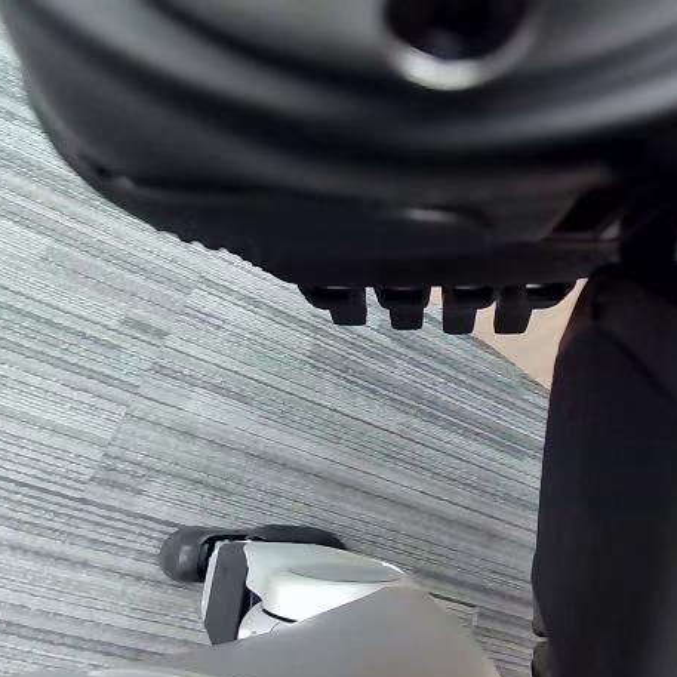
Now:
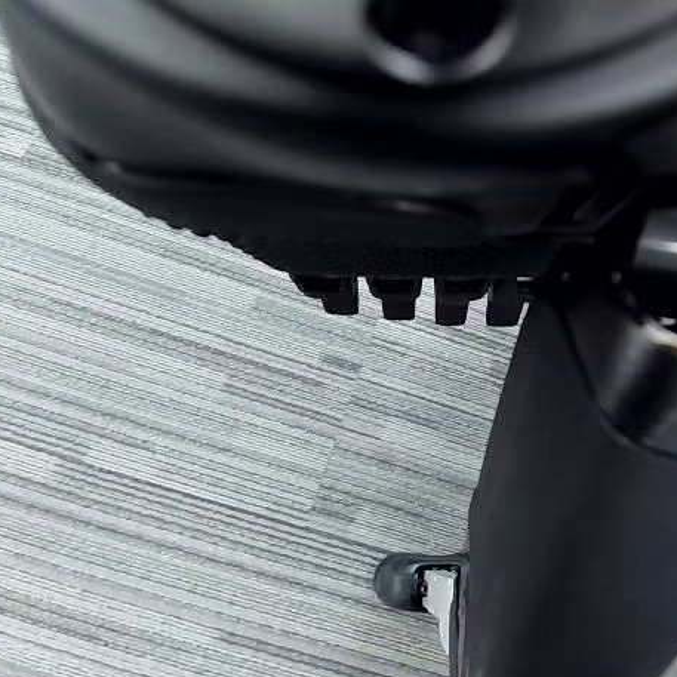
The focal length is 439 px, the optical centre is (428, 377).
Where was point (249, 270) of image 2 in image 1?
[43, 218]
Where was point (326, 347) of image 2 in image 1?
[128, 309]
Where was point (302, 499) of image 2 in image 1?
[80, 468]
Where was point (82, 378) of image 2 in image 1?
out of view
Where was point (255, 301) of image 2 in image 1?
[45, 251]
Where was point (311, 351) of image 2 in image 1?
[109, 312]
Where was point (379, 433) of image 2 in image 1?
[183, 403]
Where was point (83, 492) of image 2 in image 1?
out of view
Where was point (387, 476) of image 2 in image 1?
[187, 448]
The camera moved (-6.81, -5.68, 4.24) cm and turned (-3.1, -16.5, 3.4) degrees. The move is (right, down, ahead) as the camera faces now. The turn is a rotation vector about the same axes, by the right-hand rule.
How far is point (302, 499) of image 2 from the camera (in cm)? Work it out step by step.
Match in image 1: (80, 468)
Lens distortion: small
Corrected for the turn = (80, 468) rotated by (3.1, 16.5, -3.4) degrees = (258, 445)
Shift in y = 445 − 499 = -54 px
Pixels from centre = 445 − 377 = 68 px
Depth = (focal length × move down − pixels from centre × move ahead) / shift = (439 × (-5.68) − 68 × 4.24) / (-54) = (-2493.52 − 288.32) / (-54) = -2781.84 / (-54) = 51.5 cm
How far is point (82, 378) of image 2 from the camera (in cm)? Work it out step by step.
Match in image 1: out of view, so can't triangulate
Depth by eye ≈ 50.9 cm
